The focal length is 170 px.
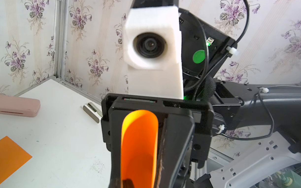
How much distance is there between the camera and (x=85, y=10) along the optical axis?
2.281 feet

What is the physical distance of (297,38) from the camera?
0.59 m

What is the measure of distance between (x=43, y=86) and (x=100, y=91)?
0.28 metres

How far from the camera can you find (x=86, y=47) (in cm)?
76.8

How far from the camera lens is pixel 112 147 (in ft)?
0.41

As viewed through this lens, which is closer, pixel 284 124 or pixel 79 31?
pixel 284 124

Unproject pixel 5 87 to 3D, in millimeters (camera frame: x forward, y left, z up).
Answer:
(573, 575, 25)

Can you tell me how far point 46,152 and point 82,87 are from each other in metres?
0.44

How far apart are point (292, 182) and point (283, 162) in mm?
533

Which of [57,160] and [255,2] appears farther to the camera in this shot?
[255,2]

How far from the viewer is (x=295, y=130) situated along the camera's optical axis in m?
0.36

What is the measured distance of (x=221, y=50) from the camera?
20.5 cm

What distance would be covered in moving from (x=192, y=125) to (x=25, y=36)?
28.77 inches

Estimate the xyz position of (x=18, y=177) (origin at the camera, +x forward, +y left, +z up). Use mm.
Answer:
(406, 366, -219)

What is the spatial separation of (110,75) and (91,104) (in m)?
0.18

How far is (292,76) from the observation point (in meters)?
0.64

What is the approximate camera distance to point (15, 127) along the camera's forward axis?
504mm

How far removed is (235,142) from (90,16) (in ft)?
2.68

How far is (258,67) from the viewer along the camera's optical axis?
65.1 centimetres

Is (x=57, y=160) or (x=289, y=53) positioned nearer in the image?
(x=57, y=160)

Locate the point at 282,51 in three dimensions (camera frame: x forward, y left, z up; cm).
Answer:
(61.6, -41.7, 12.9)

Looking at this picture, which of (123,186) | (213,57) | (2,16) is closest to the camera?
(123,186)

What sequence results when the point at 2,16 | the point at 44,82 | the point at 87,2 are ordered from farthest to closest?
1. the point at 44,82
2. the point at 87,2
3. the point at 2,16
